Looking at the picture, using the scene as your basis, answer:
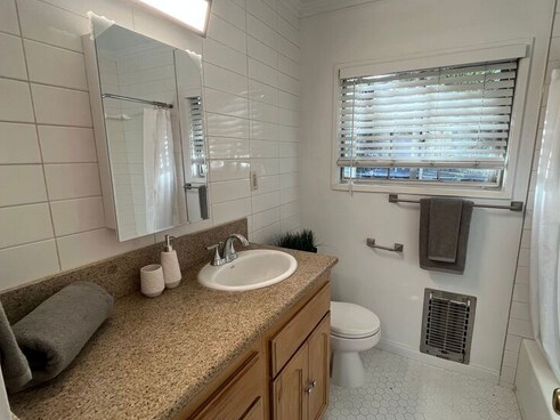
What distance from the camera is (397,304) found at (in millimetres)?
1912

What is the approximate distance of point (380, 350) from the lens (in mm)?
2017

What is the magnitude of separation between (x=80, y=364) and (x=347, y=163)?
1.69 meters

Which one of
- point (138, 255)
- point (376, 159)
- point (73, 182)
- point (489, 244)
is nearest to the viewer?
point (73, 182)

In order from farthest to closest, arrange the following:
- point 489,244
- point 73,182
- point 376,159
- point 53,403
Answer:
point 376,159 → point 489,244 → point 73,182 → point 53,403

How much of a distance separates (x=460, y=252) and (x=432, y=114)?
0.82 m

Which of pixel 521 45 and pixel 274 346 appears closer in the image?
pixel 274 346

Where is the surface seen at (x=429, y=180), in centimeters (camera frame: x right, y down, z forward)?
(94, -18, 175)

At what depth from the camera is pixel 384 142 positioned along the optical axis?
1.83m

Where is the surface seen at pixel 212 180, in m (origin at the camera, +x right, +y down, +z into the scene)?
(-0.31, -0.14, 1.40)

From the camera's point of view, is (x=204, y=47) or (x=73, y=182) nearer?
(x=73, y=182)

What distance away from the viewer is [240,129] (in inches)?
60.5

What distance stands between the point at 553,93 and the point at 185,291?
5.93 feet

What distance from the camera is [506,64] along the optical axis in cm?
146

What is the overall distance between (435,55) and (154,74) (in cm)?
145

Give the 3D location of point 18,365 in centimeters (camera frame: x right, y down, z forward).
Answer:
(-48, 29, 57)

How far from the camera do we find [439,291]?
1765 millimetres

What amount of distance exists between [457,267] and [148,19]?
1.89 m

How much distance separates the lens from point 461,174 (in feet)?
5.52

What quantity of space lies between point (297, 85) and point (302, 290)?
1.49m

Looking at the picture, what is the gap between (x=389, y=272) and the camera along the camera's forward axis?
191 centimetres

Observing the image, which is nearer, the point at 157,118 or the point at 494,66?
the point at 157,118

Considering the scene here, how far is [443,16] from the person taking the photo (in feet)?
5.08
